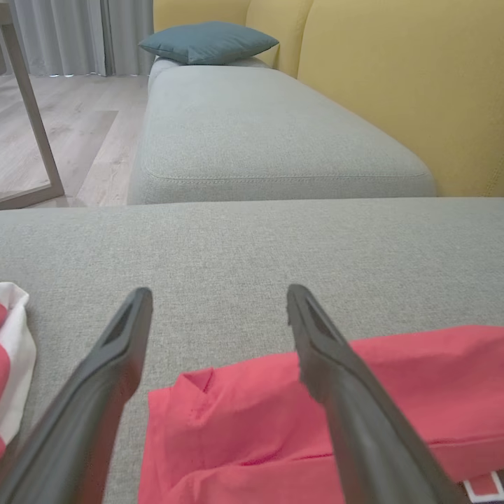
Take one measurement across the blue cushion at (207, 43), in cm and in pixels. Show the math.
Real size ≈ 66.0 cm
Edge pixels: (139, 43), (278, 43)
Size in the image = 278 - 139 = 139 px
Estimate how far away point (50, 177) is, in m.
1.144
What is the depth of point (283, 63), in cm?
153.9
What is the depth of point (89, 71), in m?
3.207
